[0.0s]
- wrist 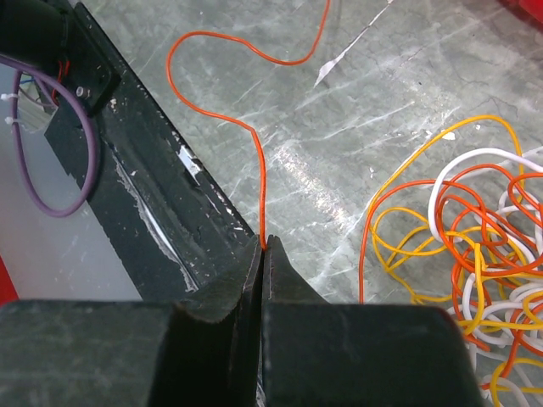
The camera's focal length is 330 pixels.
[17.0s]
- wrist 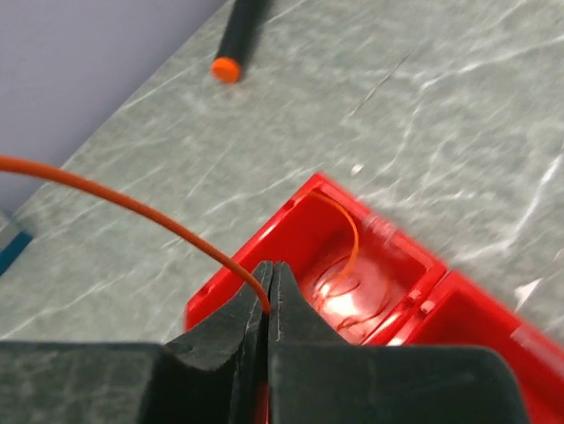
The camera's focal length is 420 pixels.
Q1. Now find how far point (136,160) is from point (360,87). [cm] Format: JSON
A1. {"value_cm": 27.2}

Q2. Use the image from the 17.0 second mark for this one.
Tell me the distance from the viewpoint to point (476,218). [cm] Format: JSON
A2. {"value_cm": 34.2}

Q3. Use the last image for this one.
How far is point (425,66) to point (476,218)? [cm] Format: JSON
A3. {"value_cm": 17.9}

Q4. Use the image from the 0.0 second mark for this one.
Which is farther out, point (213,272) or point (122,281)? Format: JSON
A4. {"value": "point (122,281)"}

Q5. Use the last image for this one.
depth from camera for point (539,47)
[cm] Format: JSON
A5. {"value_cm": 39.6}

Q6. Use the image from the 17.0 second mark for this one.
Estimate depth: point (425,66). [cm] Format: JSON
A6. {"value_cm": 42.8}

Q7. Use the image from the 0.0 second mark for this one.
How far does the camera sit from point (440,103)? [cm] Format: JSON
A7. {"value_cm": 19.0}

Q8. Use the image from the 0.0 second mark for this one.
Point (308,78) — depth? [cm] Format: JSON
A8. {"value_cm": 22.7}

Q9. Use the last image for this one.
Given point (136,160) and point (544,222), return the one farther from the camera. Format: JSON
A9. {"value": "point (136,160)"}

